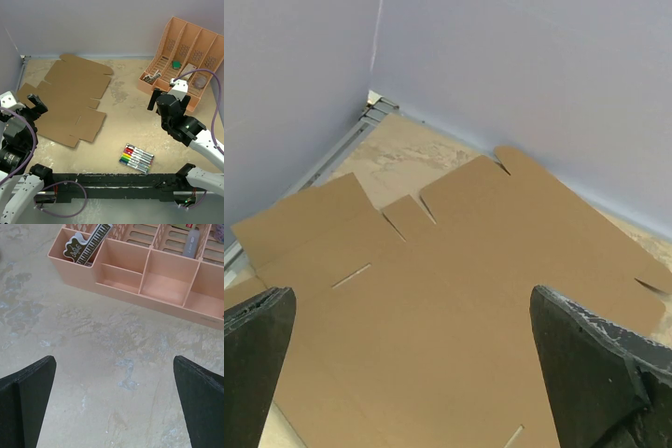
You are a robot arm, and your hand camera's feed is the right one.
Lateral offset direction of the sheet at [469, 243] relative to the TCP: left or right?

Right.

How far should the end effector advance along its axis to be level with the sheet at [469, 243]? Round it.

29 cm.

